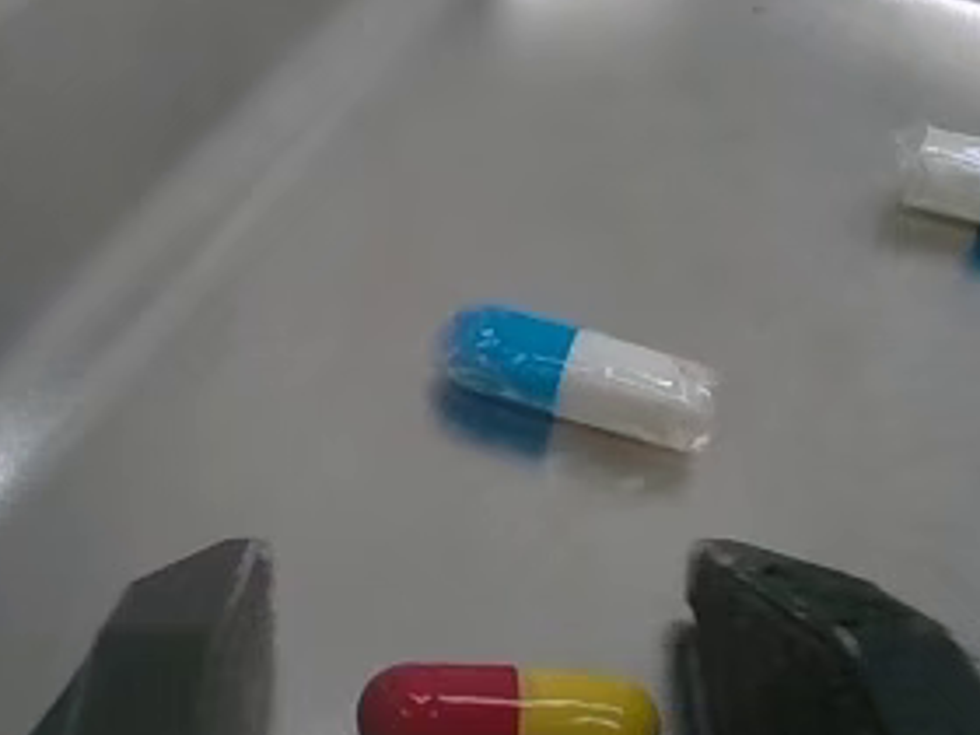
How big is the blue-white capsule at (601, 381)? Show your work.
Physical size: about 2.3 cm
Opposite edges: (444, 336), (713, 413)
Size in the image = sqrt((713 - 444)^2 + (413 - 336)^2) = 280 px
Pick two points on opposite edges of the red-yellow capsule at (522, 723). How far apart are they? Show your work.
Physical size: about 2.0 cm
Opposite edges: (358, 717), (655, 729)
Size in the image = sqrt((655 - 358)^2 + (729 - 717)^2) = 297 px
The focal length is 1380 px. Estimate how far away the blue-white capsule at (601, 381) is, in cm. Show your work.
Depth = focal length * physical size / size in the image = 1380 * 2.3 / 280 = 11.3 cm
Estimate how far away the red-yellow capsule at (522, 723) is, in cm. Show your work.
Depth = focal length * physical size / size in the image = 1380 * 2.0 / 297 = 9.3 cm
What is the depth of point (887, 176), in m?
0.136
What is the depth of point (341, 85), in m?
0.143
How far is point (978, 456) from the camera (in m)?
0.114
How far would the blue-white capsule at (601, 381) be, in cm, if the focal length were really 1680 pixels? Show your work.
Depth = focal length * physical size / size in the image = 1680 * 2.3 / 280 = 13.8 cm
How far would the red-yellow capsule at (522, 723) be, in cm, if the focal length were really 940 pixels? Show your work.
Depth = focal length * physical size / size in the image = 940 * 2.0 / 297 = 6.3 cm
